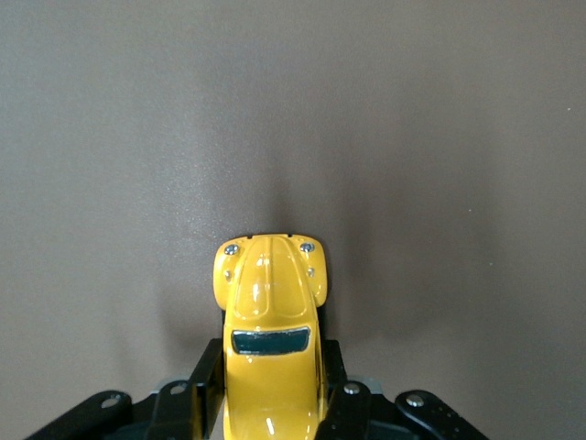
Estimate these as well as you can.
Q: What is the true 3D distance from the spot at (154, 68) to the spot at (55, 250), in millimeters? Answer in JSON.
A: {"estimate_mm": 92}
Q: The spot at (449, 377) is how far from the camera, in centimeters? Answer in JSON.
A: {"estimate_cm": 16.7}
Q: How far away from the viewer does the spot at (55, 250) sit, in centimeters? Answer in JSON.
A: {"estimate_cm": 15.7}
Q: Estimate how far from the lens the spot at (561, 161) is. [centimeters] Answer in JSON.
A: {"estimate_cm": 16.3}
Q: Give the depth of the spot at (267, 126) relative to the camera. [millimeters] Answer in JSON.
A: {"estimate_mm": 157}
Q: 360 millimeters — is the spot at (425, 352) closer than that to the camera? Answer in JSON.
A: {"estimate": true}
